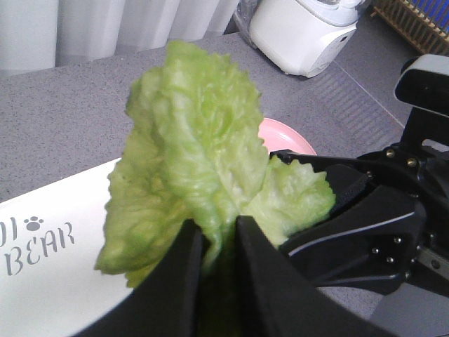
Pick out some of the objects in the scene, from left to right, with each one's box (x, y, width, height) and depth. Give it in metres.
white container: [0, 0, 58, 77], 0.517 m
white plastic appliance: [249, 0, 121, 77], 0.768 m

